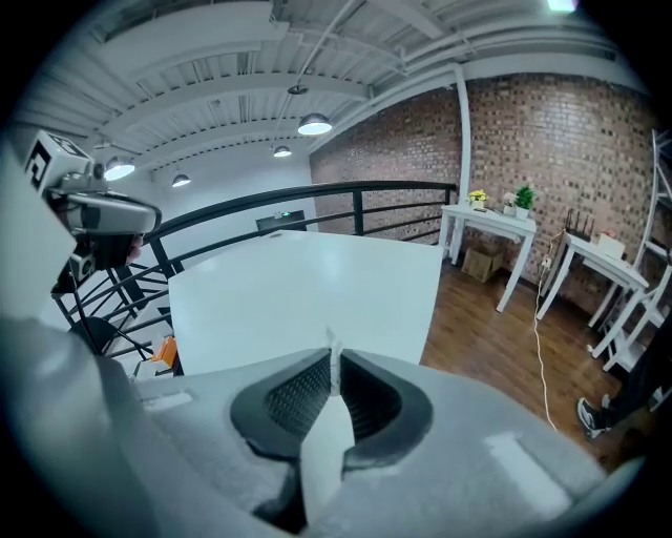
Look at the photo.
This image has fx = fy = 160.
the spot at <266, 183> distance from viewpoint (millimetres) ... 4643
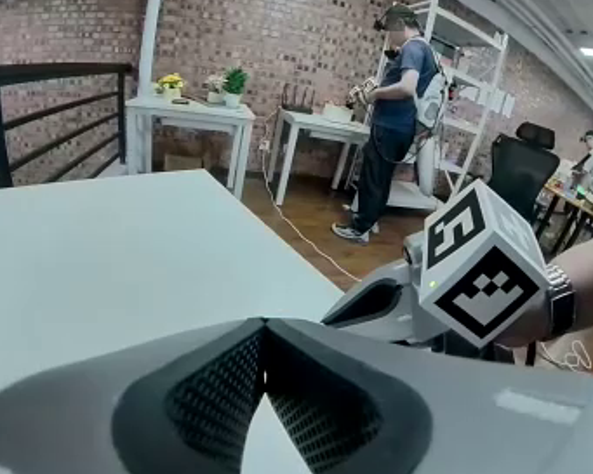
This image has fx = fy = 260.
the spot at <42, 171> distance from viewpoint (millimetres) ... 1897
